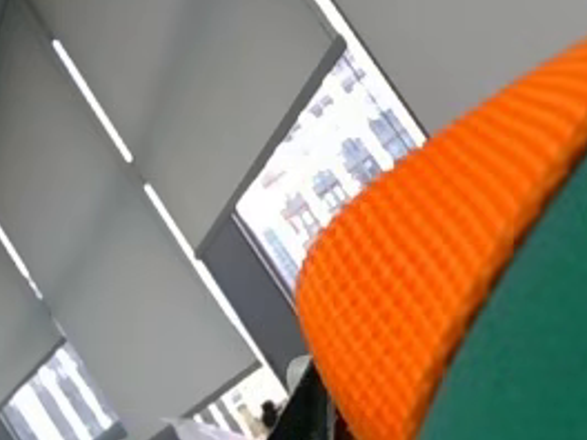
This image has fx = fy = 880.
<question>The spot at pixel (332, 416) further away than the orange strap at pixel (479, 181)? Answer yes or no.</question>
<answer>Yes</answer>
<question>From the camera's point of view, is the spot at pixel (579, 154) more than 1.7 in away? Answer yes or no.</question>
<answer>Yes</answer>
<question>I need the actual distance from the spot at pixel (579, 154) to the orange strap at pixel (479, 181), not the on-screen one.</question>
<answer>Close to 0.8 cm.</answer>
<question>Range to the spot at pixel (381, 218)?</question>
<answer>7.3 cm.</answer>
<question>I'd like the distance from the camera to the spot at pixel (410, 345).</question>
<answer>Approximately 7.0 cm.</answer>
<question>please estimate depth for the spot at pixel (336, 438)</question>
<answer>About 8.7 cm.</answer>
